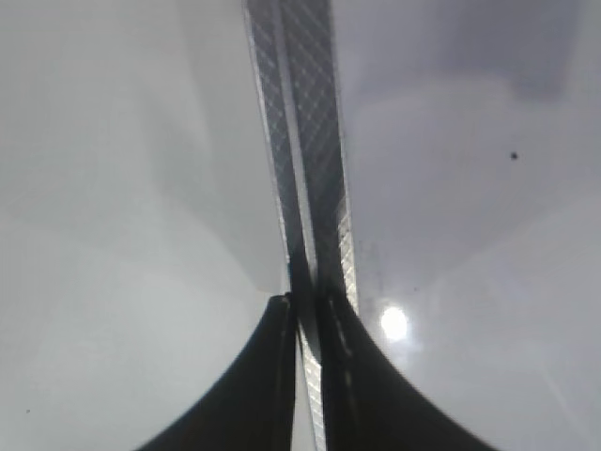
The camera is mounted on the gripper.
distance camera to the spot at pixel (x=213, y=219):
144 millimeters
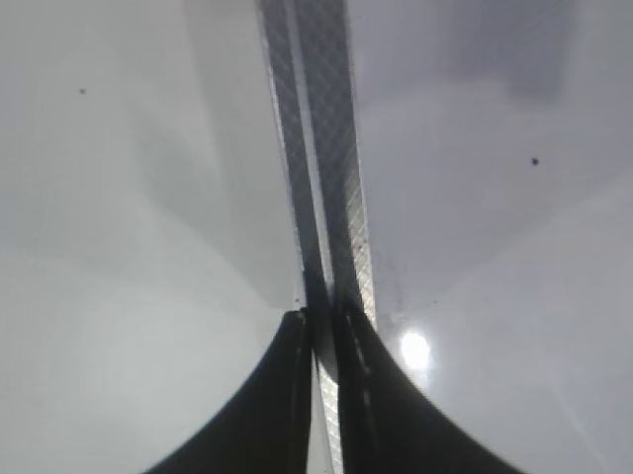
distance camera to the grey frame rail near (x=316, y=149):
130 millimeters
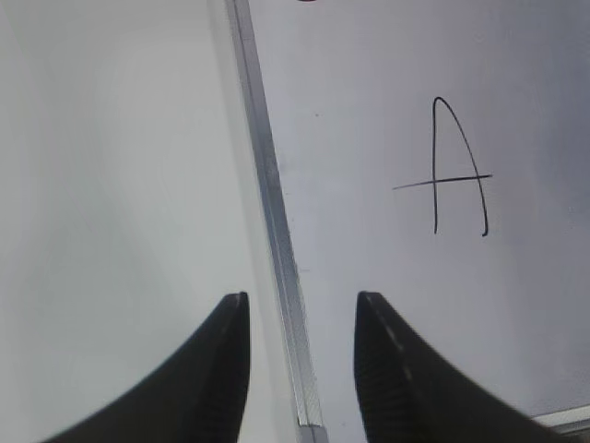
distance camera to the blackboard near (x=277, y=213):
383 millimeters
